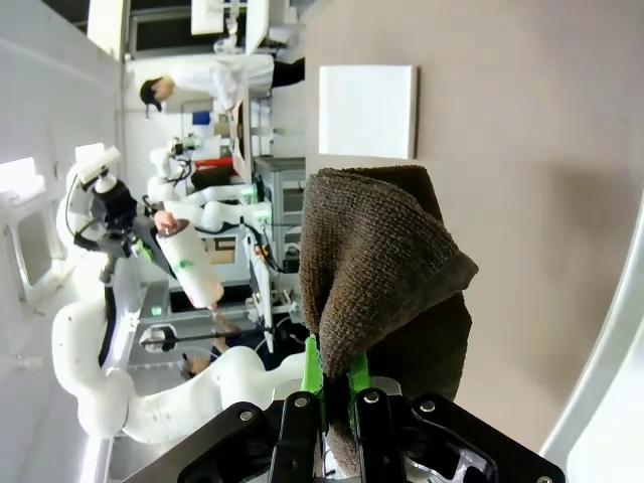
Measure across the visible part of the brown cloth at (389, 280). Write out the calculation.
Actual span: about 6.8 cm
Opposite edges: (301, 278), (468, 283)
Span in pixels = sqrt((468 - 301)^2 + (283 - 278)^2) = 167 px
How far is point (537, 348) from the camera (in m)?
0.249
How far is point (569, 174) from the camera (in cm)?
21.0
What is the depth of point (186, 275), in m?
0.404
